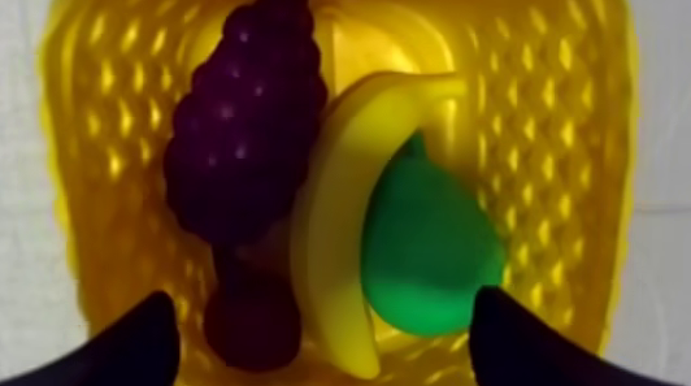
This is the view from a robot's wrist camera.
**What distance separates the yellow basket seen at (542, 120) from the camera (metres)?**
0.191

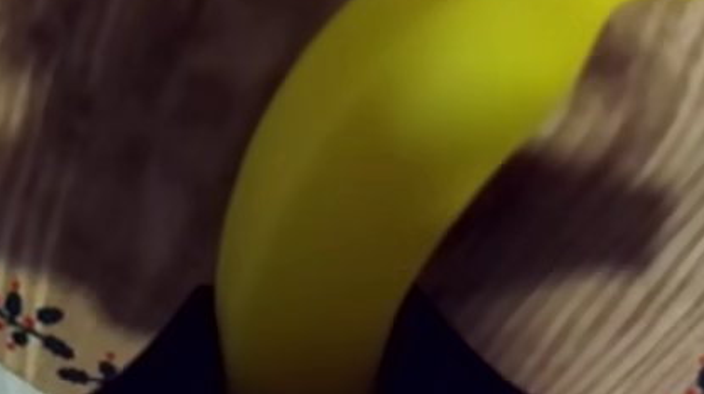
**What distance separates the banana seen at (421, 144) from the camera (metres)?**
0.089

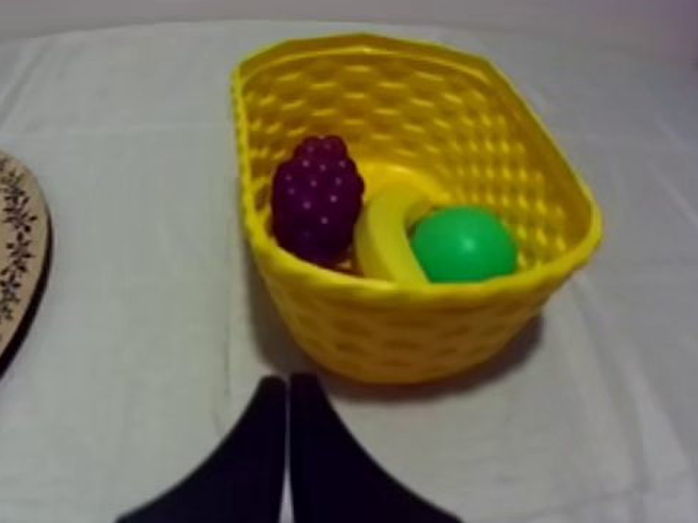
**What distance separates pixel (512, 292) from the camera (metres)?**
0.229

